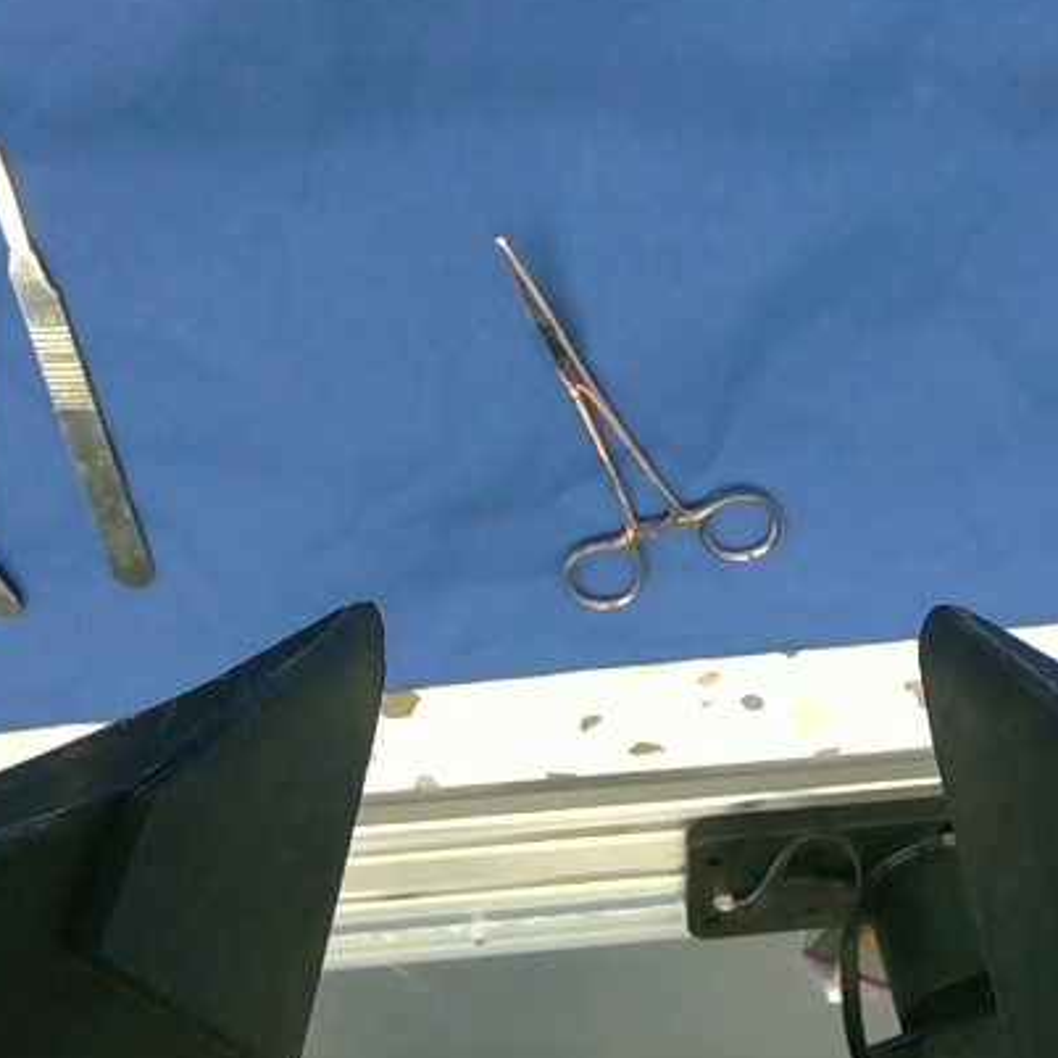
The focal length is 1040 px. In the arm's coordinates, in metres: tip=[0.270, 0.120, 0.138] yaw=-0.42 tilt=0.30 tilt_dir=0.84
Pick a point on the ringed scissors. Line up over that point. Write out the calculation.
Ringed scissors: pixel (590, 401)
Spot straight below the gripper: (607, 294)
Offset right in the image ≈ -0.006 m
Offset up in the image ≈ -0.029 m
Image right, in the arm's axes = (cos(yaw), sin(yaw)) = (cos(-0.42), sin(-0.42)) = (0.913, -0.408)
Image up, in the arm's axes = (-sin(yaw), cos(yaw)) = (0.408, 0.913)
Move = offset right × image right + offset up × image up = -0.006 × (0.913, -0.408) + (-0.029) × (0.408, 0.913) = (-0.017, -0.024) m
Target = tip + move = (0.270, 0.120) + (-0.017, -0.024) = (0.253, 0.096) m
Distance to move = √((-0.017)² + (-0.024)²) = 0.029 m
Lined up to begin with (within 0.02 m)? 0.029 ≥ 0.02, so no
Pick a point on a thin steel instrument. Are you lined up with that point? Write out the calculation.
Thin steel instrument: pixel (40, 301)
Spot straight below the gripper: (607, 294)
Offset right in the image ≈ -0.133 m
Offset up in the image ≈ 0.003 m
Image right, in the arm's axes = (cos(yaw), sin(yaw)) = (cos(-0.42), sin(-0.42)) = (0.913, -0.408)
Image up, in the arm's axes = (-sin(yaw), cos(yaw)) = (0.408, 0.913)
Move = offset right × image right + offset up × image up = -0.133 × (0.913, -0.408) + 0.003 × (0.408, 0.913) = (-0.120, 0.057) m
Target = tip + move = (0.270, 0.120) + (-0.120, 0.057) = (0.150, 0.177) m
Distance to move = √((-0.120)² + 0.057²) = 0.133 m
Lined up (within 0.02 m)? 0.133 ≥ 0.02, so no
